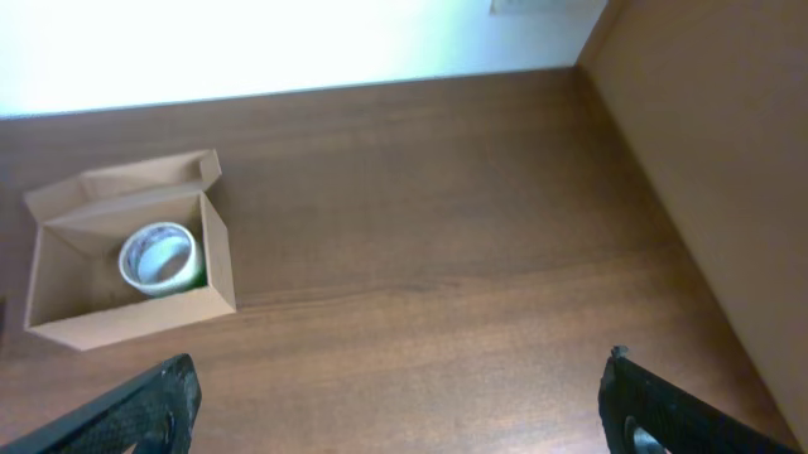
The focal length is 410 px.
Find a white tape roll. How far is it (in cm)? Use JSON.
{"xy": [160, 259], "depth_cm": 54.8}
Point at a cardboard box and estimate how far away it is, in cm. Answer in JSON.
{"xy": [77, 220], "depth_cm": 51.8}
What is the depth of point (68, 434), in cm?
6.0
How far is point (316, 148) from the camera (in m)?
0.70
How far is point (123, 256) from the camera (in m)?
0.50
